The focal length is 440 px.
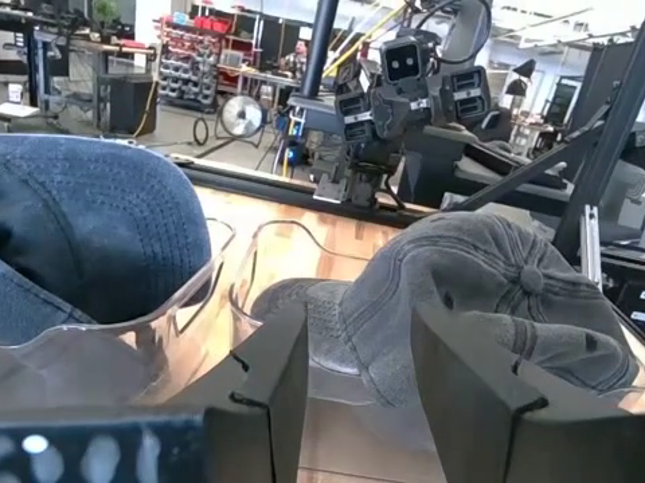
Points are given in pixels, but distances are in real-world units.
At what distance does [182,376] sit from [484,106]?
45.3cm

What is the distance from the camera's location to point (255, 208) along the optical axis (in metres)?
0.67

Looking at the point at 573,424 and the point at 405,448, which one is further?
the point at 405,448

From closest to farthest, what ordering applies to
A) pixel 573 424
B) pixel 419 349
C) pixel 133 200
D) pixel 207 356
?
1. pixel 573 424
2. pixel 419 349
3. pixel 133 200
4. pixel 207 356

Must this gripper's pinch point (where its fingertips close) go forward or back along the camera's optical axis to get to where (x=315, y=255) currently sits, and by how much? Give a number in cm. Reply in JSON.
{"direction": "forward", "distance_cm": 44.6}

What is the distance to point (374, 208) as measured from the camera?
0.73 m

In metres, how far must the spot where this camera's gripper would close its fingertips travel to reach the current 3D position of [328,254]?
0.46

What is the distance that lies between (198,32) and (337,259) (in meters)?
4.17

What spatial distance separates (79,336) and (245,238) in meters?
0.35

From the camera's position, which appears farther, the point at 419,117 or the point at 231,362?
the point at 419,117

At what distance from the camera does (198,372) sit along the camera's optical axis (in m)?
0.33

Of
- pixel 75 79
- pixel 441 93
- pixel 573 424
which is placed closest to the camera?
pixel 573 424

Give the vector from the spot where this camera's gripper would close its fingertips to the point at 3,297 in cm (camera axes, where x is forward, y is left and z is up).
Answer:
(10.0, 16.5, -0.7)

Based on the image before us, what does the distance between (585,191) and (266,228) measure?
19.34 inches

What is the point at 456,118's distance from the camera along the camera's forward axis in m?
0.54

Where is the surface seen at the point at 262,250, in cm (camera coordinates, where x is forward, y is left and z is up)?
(54.1, 7.4, -1.1)

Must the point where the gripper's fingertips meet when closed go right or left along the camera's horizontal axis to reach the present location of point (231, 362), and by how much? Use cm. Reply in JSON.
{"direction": "left", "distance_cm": 2.6}

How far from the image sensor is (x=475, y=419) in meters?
0.07

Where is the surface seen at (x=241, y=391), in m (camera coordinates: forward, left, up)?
(0.062, 0.012, -0.021)

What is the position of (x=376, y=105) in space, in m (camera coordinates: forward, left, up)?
(0.538, -0.067, 0.168)

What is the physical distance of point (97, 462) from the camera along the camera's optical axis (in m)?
0.04

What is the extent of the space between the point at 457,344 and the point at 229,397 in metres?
0.04

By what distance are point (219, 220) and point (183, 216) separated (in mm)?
330

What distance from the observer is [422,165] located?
2.768 ft

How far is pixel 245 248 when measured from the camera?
53.1 centimetres

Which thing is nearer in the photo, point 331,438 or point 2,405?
point 2,405

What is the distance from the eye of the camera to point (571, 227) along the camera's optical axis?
69.5 centimetres
